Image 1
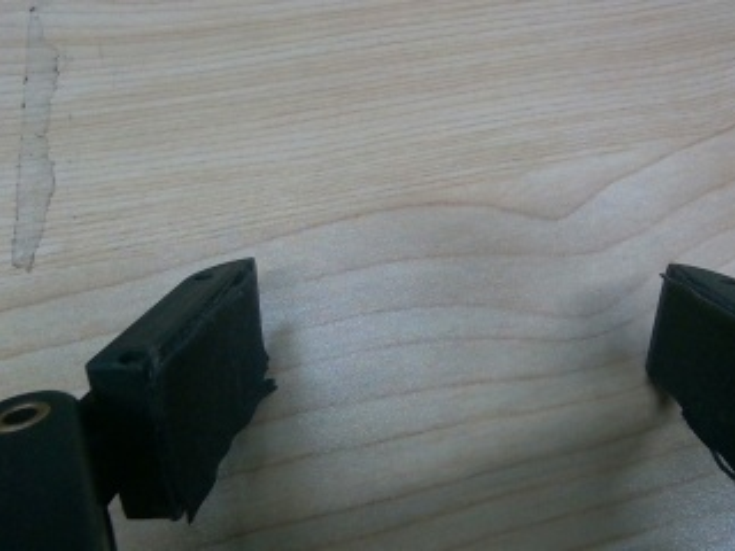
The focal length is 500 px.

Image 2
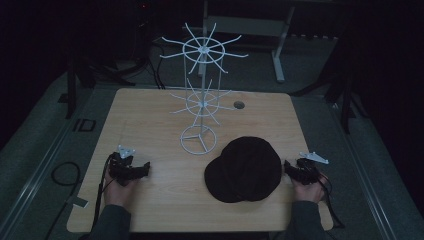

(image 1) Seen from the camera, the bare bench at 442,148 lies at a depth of 0.15 meters.
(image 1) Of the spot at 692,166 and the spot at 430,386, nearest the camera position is the spot at 430,386.
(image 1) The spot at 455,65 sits 0.17 meters from the camera.
